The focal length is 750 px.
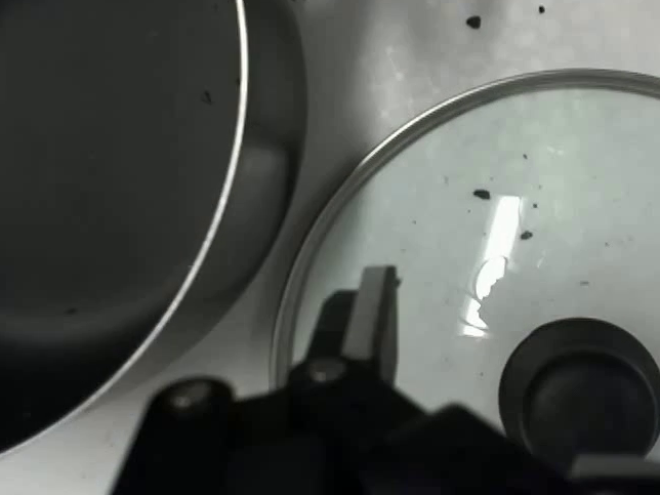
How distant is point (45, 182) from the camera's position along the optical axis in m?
0.358

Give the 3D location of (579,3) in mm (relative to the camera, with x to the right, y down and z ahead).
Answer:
(100, -99, 288)

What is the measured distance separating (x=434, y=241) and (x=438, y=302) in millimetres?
26

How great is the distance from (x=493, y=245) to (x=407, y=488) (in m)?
0.220

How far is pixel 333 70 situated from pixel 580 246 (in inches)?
4.98

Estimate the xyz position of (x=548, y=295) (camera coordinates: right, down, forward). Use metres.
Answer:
(0.089, 0.020, 0.298)

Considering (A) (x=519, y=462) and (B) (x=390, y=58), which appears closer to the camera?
(A) (x=519, y=462)

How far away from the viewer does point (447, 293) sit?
0.310 meters

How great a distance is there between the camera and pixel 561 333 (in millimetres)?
255

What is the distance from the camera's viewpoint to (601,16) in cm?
28.6

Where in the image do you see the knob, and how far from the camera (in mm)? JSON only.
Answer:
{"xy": [585, 397], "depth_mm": 239}

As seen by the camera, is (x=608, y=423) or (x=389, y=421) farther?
(x=608, y=423)

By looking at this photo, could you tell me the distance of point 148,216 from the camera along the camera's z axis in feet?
1.131

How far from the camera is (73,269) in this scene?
355 millimetres

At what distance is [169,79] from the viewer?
0.338m

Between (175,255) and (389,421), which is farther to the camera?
(175,255)

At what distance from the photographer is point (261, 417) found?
0.116m

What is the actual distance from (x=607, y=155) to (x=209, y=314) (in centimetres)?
16.3
